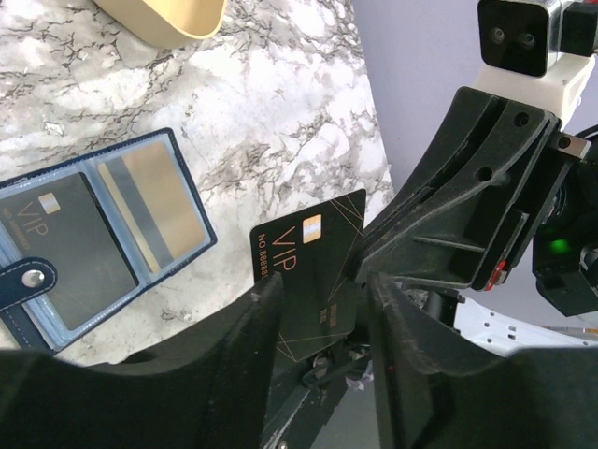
### Would cropping away the left half of this picture keep the yellow-gold credit card at [140, 175] in view?
[1] yes [2] no
[2] no

### Would it be wrong to say the dark grey credit card at [52, 217] is in the right half of the picture?
[1] yes [2] no
[1] yes

### Starting from the centre of the picture, which direction leads toward the dark grey credit card at [52, 217], right or left?
[1] left [2] right
[1] left

